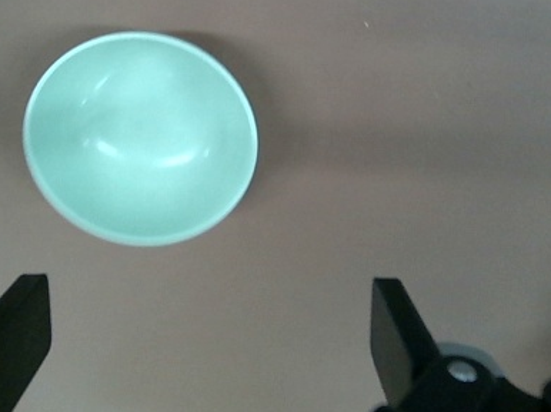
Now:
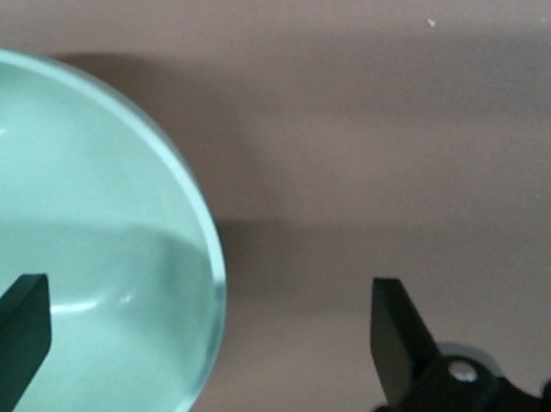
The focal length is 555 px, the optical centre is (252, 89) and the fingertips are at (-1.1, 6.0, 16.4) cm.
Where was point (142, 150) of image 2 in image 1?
[218, 79]
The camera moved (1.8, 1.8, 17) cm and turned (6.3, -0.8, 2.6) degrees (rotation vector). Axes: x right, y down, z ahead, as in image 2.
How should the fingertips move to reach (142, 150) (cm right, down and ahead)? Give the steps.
Same point in image 1: (218, 79)
Lens distortion: small
With the camera's turn undone = (218, 79) rotated by (-6.3, 0.8, -2.6) degrees = (227, 142)
Parallax in x = 227 - 142 = 85 px
Pixels from centre = 227 - 252 = -25 px
Depth = (focal length * move right - pixels from centre * move ahead) / parallax = (555 * 1.8 - (-25) * 17) / 85 = (999 - (-425)) / 85 = 1424 / 85 = 16.8 cm
Right of the camera = (x - centre x) * depth / focal length = (142 - 252) * 16.8 / 555 = -3.3 cm
Down from the camera = (y - centre y) * depth / focal length = (150 - 89) * 16.8 / 555 = 1.8 cm
Offset = (right, down, depth) - fingertips = (-3.3, 1.8, 16.8) - (-1.1, 6.0, 16.4) = (-2.2, -4.2, 0.4) cm
Between the fingers? no
